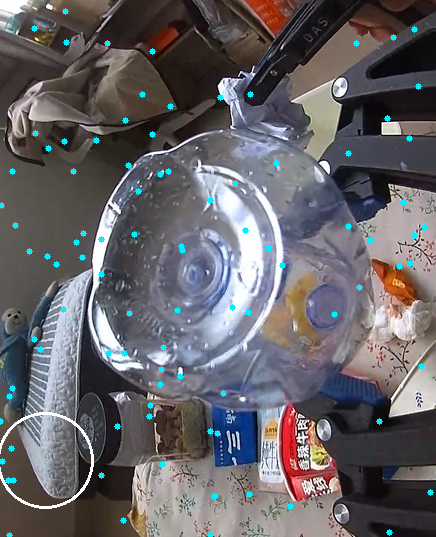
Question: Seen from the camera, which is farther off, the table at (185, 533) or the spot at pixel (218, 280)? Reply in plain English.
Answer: My answer is the table at (185, 533).

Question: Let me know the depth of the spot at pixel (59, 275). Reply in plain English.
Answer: Approximately 115.1 cm.

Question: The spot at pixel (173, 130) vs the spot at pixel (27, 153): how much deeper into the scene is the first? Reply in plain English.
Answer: It's 34.8 cm farther away.

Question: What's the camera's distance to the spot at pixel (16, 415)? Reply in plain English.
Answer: The depth is 66.1 cm.

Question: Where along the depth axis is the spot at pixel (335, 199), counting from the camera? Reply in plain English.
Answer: It's about 7.4 cm away.

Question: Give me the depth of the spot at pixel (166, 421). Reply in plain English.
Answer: Close to 34.3 cm.

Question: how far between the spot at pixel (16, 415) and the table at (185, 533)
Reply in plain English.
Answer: Best guess: 66.4 cm.

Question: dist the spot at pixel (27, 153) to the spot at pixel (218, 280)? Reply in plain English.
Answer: Roughly 123.8 cm in a straight line.

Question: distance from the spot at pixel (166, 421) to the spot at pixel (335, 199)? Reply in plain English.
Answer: 35.9 cm or so.

